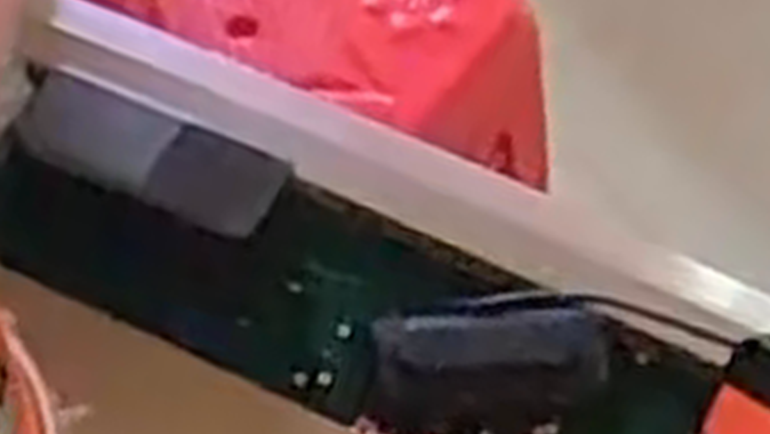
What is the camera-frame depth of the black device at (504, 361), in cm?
78.4
